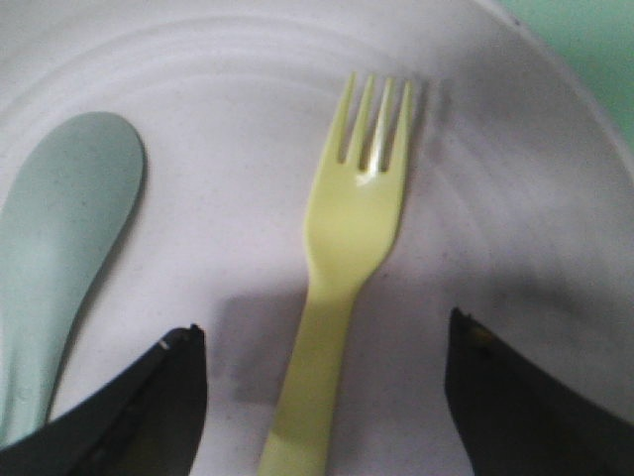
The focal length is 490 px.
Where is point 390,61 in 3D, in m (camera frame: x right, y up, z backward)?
(0.022, 0.046, -0.137)

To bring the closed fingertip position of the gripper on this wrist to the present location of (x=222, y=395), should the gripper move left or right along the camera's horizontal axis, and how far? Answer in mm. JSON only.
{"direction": "left", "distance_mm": 29}

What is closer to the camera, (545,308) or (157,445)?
(157,445)

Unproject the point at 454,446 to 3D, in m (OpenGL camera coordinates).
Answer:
(0.038, -0.060, -0.133)

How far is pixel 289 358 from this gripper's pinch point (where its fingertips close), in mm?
25

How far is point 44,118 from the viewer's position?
0.151m

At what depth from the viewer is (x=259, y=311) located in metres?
0.143

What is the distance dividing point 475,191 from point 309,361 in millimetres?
66

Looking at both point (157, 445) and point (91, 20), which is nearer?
point (157, 445)

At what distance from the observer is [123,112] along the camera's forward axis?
151mm

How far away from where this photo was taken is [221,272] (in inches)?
5.71

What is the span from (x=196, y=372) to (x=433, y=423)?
0.067 m

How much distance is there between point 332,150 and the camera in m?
0.137

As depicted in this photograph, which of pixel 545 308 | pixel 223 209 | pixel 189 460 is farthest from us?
pixel 223 209

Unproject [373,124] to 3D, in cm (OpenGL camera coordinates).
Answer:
(1.7, 2.9, -13.8)

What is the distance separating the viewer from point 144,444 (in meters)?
0.082

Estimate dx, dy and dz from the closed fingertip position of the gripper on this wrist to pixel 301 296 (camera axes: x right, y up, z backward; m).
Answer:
(-0.007, 0.012, -0.025)

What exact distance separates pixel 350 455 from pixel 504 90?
10.4 centimetres

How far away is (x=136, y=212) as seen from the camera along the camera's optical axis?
149 millimetres

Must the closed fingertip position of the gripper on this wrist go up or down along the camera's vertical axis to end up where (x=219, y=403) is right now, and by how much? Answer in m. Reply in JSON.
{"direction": "down", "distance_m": 0.019}

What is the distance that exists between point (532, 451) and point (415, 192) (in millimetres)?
80

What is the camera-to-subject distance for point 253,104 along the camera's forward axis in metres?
0.149

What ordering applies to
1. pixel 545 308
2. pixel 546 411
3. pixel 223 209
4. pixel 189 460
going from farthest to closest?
pixel 223 209
pixel 545 308
pixel 189 460
pixel 546 411

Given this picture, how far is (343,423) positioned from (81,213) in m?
0.094

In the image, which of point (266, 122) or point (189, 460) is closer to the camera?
point (189, 460)

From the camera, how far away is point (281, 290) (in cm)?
14.3

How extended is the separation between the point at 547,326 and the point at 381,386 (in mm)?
46
